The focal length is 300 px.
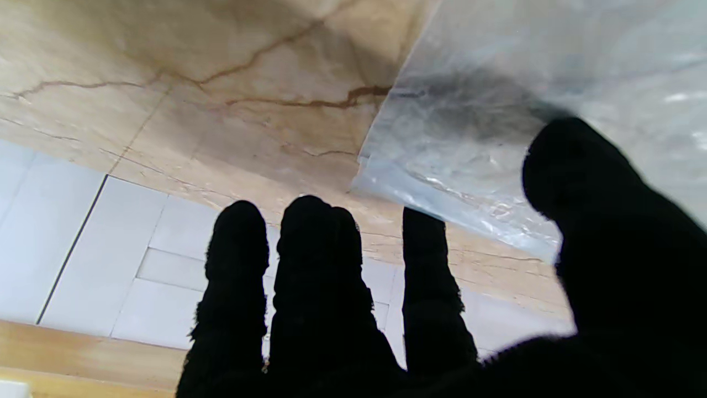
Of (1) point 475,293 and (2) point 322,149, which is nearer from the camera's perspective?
(2) point 322,149

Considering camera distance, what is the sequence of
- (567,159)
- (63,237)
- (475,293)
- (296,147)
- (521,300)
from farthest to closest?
(475,293) → (521,300) → (63,237) → (296,147) → (567,159)

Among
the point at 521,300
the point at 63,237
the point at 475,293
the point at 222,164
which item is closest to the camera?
the point at 222,164

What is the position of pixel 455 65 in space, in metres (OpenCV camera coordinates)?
(0.027, -0.035, 0.079)

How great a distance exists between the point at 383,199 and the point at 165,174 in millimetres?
160

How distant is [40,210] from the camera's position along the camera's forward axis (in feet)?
0.79

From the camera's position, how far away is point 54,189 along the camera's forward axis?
9.68 inches

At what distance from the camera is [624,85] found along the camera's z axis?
0.242ft

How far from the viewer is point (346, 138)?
0.12 m

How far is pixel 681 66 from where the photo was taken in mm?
66

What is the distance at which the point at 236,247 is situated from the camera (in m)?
0.10

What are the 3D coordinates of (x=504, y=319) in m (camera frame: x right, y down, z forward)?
(0.204, 0.164, 0.405)

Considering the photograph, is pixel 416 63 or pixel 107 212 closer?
pixel 416 63

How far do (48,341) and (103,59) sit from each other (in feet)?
0.82

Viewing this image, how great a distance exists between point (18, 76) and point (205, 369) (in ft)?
0.52

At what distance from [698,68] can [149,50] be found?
15.0 cm

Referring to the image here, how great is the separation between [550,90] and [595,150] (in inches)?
0.85

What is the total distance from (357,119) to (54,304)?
0.29 m

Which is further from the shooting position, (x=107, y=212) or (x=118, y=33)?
(x=107, y=212)

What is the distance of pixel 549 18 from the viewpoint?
0.208 feet

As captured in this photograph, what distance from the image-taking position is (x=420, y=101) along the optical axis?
0.10 m

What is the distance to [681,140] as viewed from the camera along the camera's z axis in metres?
0.09

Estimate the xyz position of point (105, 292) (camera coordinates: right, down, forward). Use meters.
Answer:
(-0.207, 0.079, 0.249)
